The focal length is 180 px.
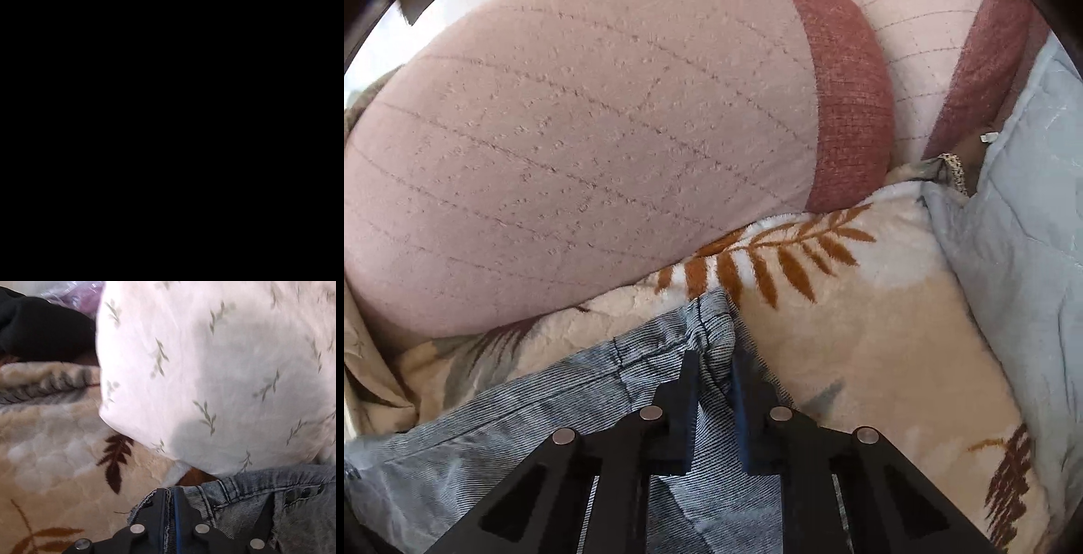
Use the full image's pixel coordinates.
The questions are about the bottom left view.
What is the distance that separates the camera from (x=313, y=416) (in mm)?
106

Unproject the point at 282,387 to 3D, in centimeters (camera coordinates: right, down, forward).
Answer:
(7.8, -2.4, 10.4)

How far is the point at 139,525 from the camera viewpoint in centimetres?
7.0

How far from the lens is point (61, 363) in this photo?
164 mm

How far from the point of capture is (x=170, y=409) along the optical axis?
0.125 meters

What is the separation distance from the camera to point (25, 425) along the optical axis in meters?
0.140

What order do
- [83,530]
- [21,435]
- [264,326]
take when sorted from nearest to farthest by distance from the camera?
[264,326] < [83,530] < [21,435]

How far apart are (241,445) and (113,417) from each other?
0.104 m

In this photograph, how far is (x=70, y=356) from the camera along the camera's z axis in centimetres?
16.9

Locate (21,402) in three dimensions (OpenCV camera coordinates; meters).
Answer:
(-0.157, -0.024, 0.145)

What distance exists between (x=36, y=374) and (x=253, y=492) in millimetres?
246

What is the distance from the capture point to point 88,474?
5.73 inches

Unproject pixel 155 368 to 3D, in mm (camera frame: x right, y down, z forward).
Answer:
(-9, -33, 118)

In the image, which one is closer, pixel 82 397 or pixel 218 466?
pixel 218 466

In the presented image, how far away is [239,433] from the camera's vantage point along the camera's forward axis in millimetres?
121

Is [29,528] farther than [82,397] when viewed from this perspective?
No

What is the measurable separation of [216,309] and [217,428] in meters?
0.083

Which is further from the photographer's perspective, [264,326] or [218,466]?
[218,466]

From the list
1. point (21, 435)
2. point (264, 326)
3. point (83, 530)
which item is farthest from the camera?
point (21, 435)

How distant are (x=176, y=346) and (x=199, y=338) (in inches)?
0.62

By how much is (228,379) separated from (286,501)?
13.3 cm

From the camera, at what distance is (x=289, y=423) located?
0.112 metres

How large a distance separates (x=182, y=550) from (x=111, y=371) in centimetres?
12.3
